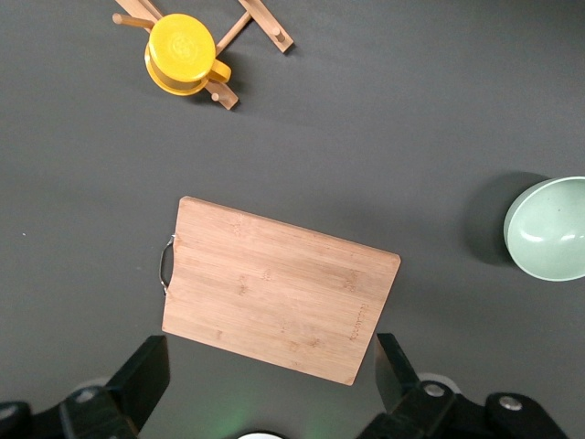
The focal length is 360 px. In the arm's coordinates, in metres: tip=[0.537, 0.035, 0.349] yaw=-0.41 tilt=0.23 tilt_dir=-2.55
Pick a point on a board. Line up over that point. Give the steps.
Board: pixel (274, 288)
Where the gripper would land: (318, 197)
Gap right in the picture ≈ -0.066 m
Gap up in the picture ≈ -0.139 m
Picture right, in the arm's axes = (cos(yaw), sin(yaw)) = (cos(-0.41), sin(-0.41)) = (0.917, -0.399)
Picture up, in the arm's axes = (-sin(yaw), cos(yaw)) = (0.399, 0.917)
Move = gap right * picture right + gap up * picture up = -0.066 * (0.917, -0.399) + (-0.139) * (0.399, 0.917) = (-0.116, -0.101) m
New position = tip + move = (0.537, 0.035) + (-0.116, -0.101) = (0.421, -0.066) m
Length of the move = sqrt((-0.116)^2 + (-0.101)^2) = 0.154 m
Lined up before the move (within 0.02 m)? 0.154 >= 0.02, so no
